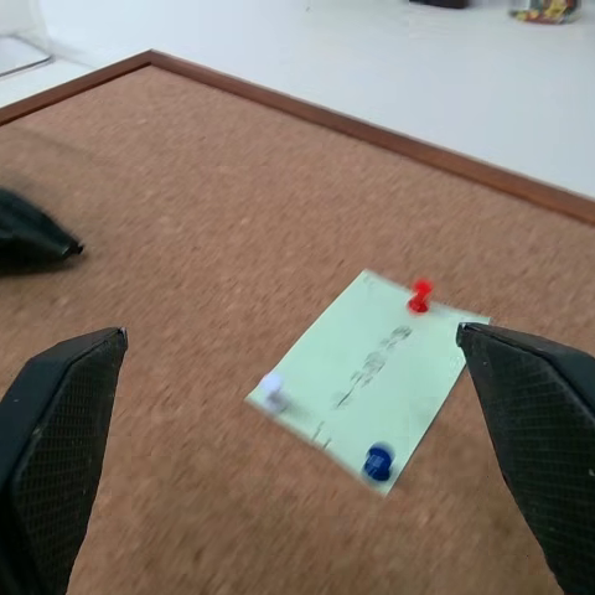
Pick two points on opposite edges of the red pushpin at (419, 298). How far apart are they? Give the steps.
True size ≈ 1.3 cm
Endpoints: (417, 312), (422, 279)
Apparent size = √((422 - 417)² + (312 - 279)²) = 33 px
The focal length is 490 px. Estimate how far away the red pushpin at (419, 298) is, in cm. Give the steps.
Distance = focal length · true size / apparent size = 490 · 1.3 / 33 = 19.3 cm
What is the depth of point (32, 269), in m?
0.20
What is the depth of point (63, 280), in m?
0.20
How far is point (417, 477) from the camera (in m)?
0.14
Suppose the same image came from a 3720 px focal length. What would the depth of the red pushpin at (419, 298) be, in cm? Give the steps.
Distance = focal length · true size / apparent size = 3720 · 1.3 / 33 = 146.5 cm
